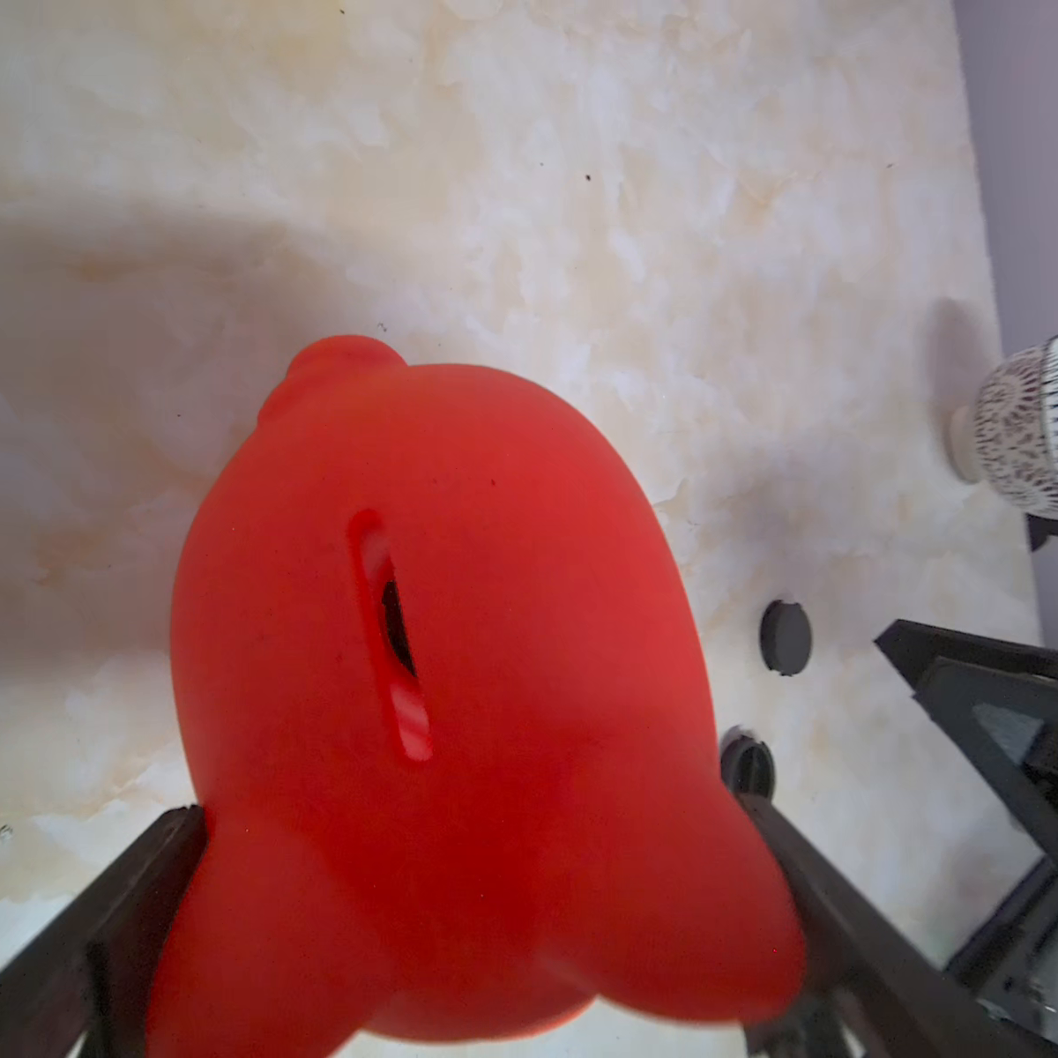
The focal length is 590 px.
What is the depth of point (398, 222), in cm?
21.1
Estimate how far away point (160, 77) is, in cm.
17.4
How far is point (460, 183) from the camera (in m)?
0.226
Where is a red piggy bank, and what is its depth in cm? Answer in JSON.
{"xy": [509, 736], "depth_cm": 8.0}
